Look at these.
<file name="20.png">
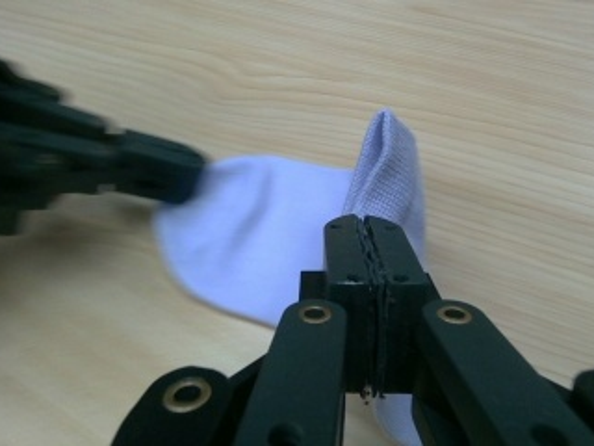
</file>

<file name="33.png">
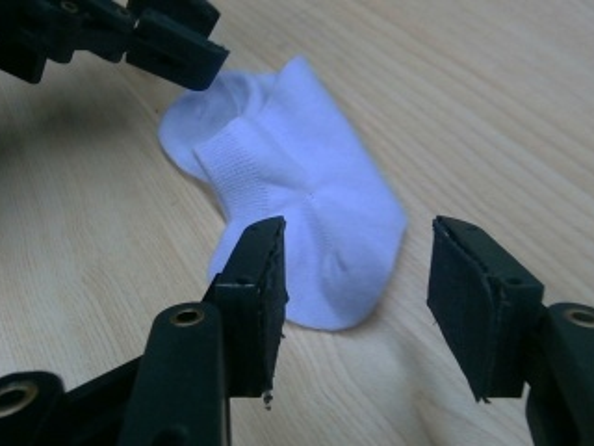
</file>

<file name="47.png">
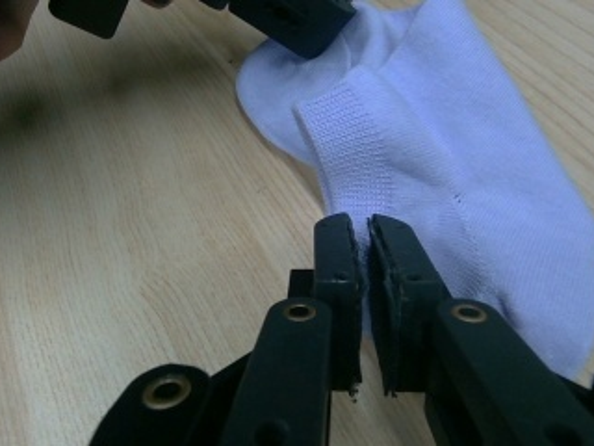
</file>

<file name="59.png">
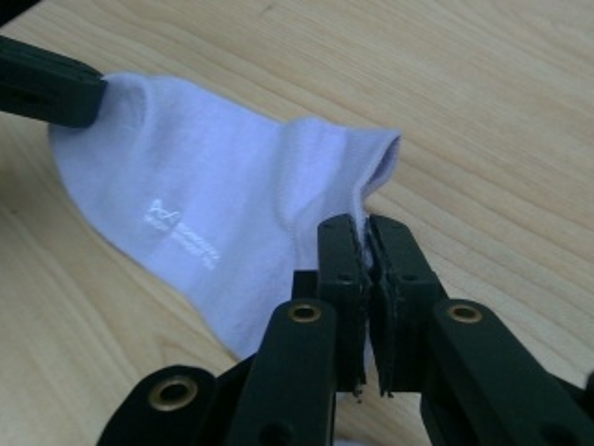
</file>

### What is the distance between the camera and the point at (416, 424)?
12.3 centimetres

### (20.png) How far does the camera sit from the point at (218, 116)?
23.6 centimetres

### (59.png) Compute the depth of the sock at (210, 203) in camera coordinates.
17.5 centimetres

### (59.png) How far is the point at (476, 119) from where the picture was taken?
17.4 centimetres

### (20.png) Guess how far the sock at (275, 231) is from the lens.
18.0 centimetres

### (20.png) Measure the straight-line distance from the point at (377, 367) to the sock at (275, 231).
10.7 centimetres

